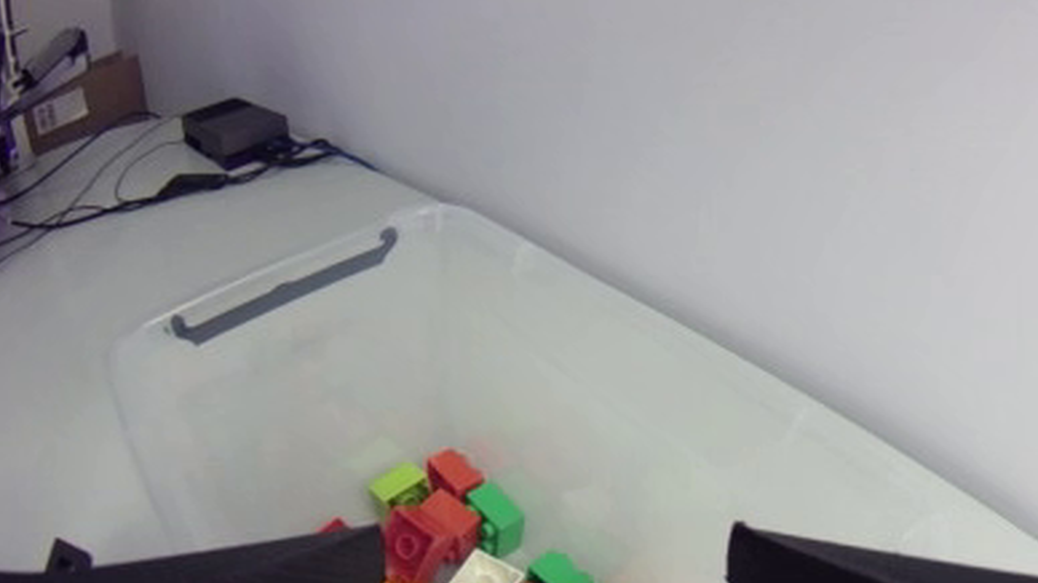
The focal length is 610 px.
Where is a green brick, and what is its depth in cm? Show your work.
Location: (501, 520)
Opposite edges: (487, 482), (507, 551)
Span in the image = √((507 - 487)² + (551 - 482)²) = 72 px
Real span ≈ 4.2 cm
Depth = focal length · real span / span in the image = 610 · 4.2 / 72 = 35.6 cm
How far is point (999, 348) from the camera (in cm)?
35.9
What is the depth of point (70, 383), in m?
0.423
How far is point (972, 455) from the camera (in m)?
0.409
